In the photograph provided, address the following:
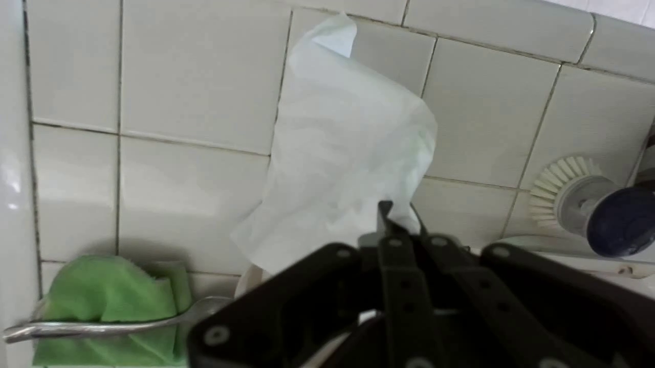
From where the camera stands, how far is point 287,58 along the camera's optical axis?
277 millimetres

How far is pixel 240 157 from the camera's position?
11.70 inches

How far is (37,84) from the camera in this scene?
261 millimetres

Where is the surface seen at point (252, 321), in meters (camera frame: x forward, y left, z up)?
(0.090, 0.018, -0.033)

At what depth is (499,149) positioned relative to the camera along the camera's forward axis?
1.066 ft

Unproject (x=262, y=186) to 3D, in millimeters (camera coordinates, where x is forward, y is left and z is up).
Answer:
(307, 54, -1)

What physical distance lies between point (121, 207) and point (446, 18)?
11.49 inches

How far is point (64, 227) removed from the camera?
29.7 centimetres

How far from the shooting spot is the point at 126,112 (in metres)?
0.275

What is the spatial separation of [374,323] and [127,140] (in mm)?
258

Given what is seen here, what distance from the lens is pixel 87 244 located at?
304 millimetres

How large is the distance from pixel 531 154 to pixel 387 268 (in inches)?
11.06

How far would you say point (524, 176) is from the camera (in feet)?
1.099

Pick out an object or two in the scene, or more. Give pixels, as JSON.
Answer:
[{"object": "towel", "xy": [347, 143]}]

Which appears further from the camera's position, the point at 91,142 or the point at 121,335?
the point at 121,335

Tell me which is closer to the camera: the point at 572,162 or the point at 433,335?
the point at 433,335

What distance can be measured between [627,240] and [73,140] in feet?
1.361

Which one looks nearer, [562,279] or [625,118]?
[562,279]
